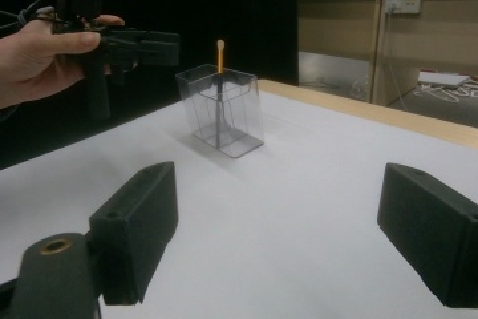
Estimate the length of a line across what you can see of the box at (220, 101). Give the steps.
Real span ≈ 15.3 cm
Edge pixels: (193, 68), (258, 145)
Apparent span = sqrt((258 - 193)^2 + (145 - 68)^2) = 101 px
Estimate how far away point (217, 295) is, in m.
0.241
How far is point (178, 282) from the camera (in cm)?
25.5
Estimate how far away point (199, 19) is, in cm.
101.4
